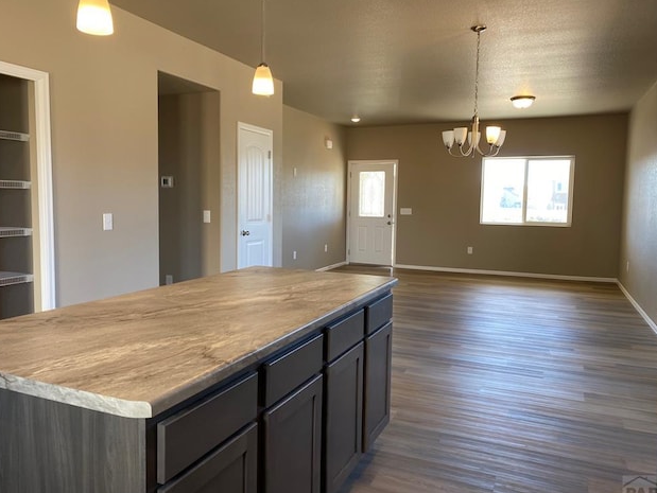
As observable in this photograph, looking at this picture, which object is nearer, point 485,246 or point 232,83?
point 232,83

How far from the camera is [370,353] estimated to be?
2.35 meters

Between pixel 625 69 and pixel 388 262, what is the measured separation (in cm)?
547

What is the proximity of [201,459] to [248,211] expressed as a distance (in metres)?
4.38

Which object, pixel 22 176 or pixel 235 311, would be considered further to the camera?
pixel 22 176

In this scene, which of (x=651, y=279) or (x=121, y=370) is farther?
(x=651, y=279)

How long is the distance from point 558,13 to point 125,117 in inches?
131

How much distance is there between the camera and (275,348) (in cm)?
152

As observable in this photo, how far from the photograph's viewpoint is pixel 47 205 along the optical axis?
323cm

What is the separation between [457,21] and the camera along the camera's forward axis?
12.8 ft

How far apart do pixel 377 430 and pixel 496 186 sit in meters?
7.40

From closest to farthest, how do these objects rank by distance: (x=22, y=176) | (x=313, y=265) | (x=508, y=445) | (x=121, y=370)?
(x=121, y=370) → (x=508, y=445) → (x=22, y=176) → (x=313, y=265)

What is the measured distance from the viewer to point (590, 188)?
8.37 metres

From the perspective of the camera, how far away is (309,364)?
5.79 feet

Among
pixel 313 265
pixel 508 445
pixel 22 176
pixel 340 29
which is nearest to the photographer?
pixel 508 445

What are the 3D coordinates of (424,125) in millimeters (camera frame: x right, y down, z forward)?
(1785, -2262, 9388)

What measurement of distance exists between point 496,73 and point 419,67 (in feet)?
2.90

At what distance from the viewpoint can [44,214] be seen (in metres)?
3.22

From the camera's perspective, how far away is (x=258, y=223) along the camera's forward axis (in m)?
5.69

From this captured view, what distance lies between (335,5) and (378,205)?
649 cm

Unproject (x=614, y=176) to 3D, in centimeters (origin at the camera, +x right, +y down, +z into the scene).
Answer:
(467, -114, 823)

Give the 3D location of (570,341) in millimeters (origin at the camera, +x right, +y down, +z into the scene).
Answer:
(2294, 906, 4764)

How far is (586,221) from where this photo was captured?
842cm
